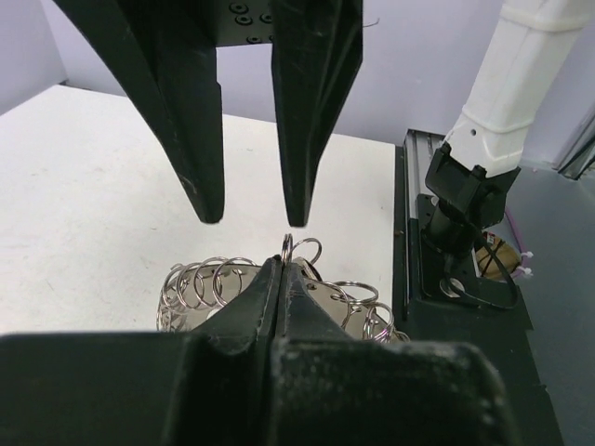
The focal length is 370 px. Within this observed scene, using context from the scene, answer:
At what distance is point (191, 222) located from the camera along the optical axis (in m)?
0.493

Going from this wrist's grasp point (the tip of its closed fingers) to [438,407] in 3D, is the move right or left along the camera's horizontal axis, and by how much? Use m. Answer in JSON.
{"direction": "right", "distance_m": 0.017}

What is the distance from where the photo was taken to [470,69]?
0.617 m

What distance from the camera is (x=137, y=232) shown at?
0.470 m

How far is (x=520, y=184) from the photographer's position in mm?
626

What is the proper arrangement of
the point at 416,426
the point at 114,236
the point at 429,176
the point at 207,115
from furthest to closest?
the point at 114,236 → the point at 429,176 → the point at 207,115 → the point at 416,426

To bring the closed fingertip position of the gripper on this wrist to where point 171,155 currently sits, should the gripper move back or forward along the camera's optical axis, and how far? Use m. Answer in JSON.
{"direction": "back", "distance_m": 0.019}

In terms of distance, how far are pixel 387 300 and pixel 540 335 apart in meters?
0.176

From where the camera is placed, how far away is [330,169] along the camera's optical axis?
609mm

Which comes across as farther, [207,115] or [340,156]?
[340,156]

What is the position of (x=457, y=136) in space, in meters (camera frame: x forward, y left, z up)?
(0.381, -0.170, 0.095)

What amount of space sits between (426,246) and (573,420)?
0.754 feet

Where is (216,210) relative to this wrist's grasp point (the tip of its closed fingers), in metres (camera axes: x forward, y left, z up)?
(0.003, 0.028, 0.024)

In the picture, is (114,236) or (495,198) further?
(114,236)

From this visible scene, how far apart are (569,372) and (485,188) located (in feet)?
0.702

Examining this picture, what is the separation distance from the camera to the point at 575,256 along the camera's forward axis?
1.672 feet

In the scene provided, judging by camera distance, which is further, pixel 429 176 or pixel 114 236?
pixel 114 236

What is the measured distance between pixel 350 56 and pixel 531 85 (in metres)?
0.254

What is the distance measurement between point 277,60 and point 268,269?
68 mm

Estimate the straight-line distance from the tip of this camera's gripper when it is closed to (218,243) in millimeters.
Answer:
333

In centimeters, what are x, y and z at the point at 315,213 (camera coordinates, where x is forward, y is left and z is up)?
(52.6, -2.9, 2.0)

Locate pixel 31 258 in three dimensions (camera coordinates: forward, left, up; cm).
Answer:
(42.7, 31.2, -3.7)

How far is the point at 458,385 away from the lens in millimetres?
31

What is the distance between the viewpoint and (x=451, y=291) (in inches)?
17.14

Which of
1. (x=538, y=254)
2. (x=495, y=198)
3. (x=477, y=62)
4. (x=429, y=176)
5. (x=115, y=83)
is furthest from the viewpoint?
(x=115, y=83)

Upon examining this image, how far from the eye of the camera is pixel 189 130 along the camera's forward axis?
129mm

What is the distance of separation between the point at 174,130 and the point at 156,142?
1.799ft
